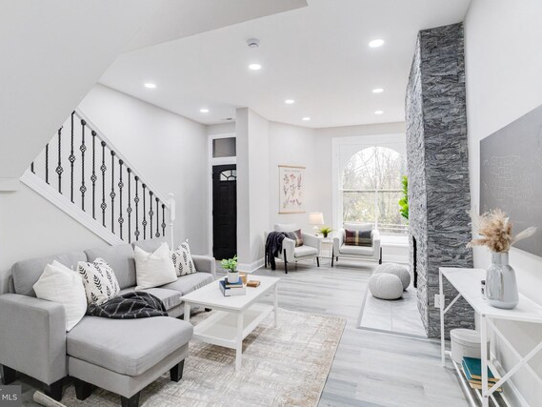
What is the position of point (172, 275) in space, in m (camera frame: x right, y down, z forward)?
(-1.05, 0.77, 3.26)

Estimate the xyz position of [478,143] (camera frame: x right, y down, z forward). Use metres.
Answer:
(1.68, -0.49, 2.57)

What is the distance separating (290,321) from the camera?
3332mm

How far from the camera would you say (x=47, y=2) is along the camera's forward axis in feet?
4.96

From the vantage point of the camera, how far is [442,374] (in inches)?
94.7

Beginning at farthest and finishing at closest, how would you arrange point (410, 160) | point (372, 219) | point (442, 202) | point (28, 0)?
point (372, 219), point (410, 160), point (442, 202), point (28, 0)

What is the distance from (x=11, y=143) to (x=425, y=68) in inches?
138

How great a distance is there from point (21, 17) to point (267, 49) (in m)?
2.28

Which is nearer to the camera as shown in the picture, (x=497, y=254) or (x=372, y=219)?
(x=497, y=254)

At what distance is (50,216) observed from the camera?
8.81 ft

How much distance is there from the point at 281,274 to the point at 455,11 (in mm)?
4206

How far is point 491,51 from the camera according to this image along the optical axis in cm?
223

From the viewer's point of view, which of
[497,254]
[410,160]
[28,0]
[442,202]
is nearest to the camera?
[28,0]

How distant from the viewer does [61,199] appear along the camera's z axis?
2.76 meters

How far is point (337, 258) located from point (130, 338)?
4635 millimetres

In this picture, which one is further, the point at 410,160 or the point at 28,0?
the point at 410,160

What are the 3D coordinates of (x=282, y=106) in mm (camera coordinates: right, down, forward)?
(193, -1685, 5378)

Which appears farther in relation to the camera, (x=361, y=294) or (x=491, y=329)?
(x=361, y=294)

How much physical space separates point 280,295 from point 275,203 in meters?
2.56

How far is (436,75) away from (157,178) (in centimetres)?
424

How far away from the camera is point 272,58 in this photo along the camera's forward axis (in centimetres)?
352

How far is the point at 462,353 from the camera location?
2.32 meters

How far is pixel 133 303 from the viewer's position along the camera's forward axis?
2361mm
